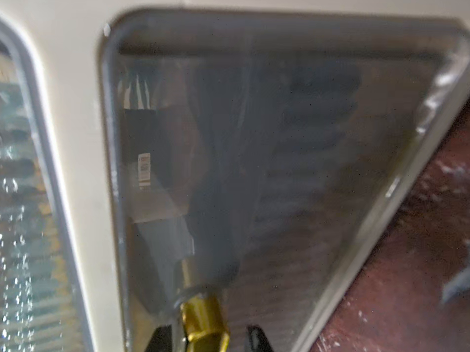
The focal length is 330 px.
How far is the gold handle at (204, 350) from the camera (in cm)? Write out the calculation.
Physical size ≈ 1.2 cm
Edges: (184, 350), (226, 350)
Size in the image = 226 - 184 = 42 px
Depth = focal length * physical size / size in the image = 330 * 1.2 / 42 = 9.4 cm
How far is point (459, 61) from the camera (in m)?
0.07
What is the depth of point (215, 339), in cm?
9.1
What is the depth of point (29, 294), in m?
0.08
